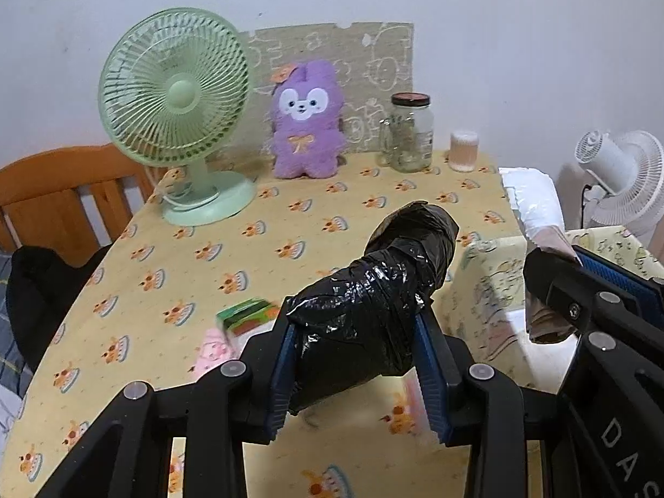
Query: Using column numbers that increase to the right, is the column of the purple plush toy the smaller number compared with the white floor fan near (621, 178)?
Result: Yes.
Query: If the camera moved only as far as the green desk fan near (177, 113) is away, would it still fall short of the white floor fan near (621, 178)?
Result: Yes.
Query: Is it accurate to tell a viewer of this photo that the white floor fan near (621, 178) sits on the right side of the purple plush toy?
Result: Yes.
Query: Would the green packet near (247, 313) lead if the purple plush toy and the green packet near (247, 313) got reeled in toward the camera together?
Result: Yes.
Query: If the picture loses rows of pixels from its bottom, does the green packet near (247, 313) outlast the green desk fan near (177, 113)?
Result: No.
